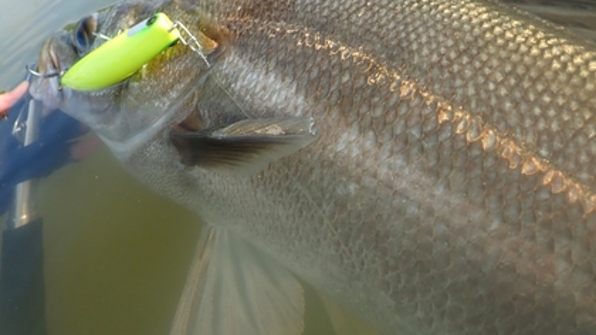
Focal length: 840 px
How much distance separates the camera from the yellow fishing lure in centimeters?
Answer:
52.6 cm.
